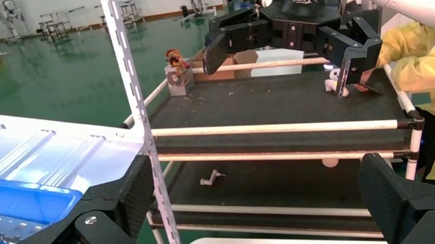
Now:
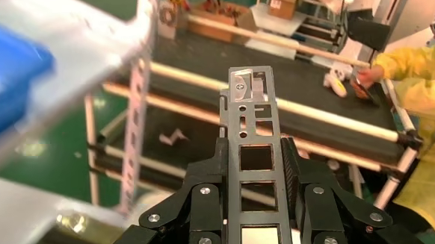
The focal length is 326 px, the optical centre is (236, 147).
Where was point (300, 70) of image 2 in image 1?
[304, 82]
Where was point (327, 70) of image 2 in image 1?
[328, 74]
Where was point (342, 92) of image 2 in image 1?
[344, 92]
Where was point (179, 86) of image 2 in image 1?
[197, 137]
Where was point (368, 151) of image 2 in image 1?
[377, 144]
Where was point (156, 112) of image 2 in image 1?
[190, 162]
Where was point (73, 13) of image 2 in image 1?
[94, 132]
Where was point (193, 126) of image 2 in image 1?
[224, 163]
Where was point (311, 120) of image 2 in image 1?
[317, 131]
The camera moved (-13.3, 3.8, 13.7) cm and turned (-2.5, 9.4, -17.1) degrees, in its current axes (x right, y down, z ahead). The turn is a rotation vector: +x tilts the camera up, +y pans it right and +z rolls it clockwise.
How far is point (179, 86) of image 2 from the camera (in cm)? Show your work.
Same point in image 1: (197, 137)
Lens distortion: small
With the camera's turn undone = (197, 137) rotated by (2.5, -9.4, 17.1) degrees = (149, 103)
Parallax in x = 149 - 179 = -30 px
Pixels from centre = 149 - 236 = -87 px
Depth = (focal length * move right - pixels from centre * move ahead) / parallax = (326 * (-13.3) - (-87) * 13.7) / (-30) = (-4335.8 - (-1191.9)) / (-30) = -3143.9 / (-30) = 104.8 cm
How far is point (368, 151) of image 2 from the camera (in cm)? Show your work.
Same point in image 1: (377, 144)
Lens distortion: small
With the camera's turn undone = (377, 144) rotated by (2.5, -9.4, 17.1) degrees = (315, 162)
Parallax in x = 315 - 368 = -53 px
Pixels from centre = 315 - 236 = 79 px
Depth = (focal length * move right - pixels from centre * move ahead) / parallax = (326 * (-13.3) - 79 * 13.7) / (-53) = (-4335.8 - 1082.3) / (-53) = -5418.1 / (-53) = 102.2 cm
